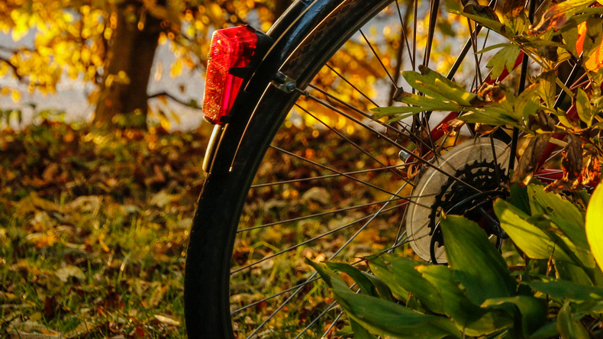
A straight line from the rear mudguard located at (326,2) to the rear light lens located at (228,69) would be 14 centimetres long.
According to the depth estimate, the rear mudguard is 115 centimetres from the camera.
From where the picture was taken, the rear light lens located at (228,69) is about 113 centimetres away.
